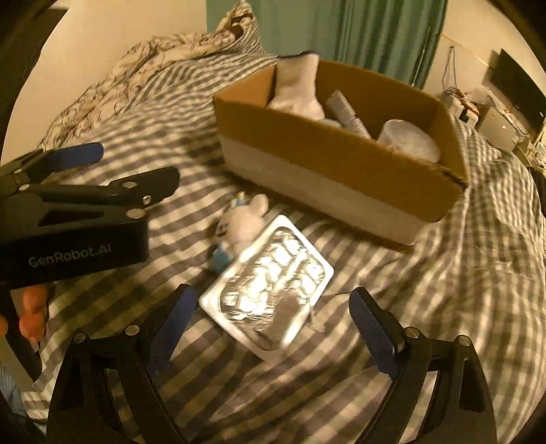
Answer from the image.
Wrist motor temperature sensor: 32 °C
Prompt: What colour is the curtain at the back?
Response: Green

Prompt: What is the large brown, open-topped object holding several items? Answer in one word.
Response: Box

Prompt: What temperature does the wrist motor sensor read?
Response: 32 °C

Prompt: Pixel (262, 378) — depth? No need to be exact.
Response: Approx. 13 centimetres

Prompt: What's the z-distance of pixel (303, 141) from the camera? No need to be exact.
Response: Approx. 14 centimetres

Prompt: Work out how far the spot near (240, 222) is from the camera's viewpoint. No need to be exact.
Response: Approx. 16 centimetres

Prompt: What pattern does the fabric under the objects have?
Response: It has dark and light stripes.

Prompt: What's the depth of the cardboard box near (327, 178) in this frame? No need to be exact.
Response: Approx. 16 centimetres

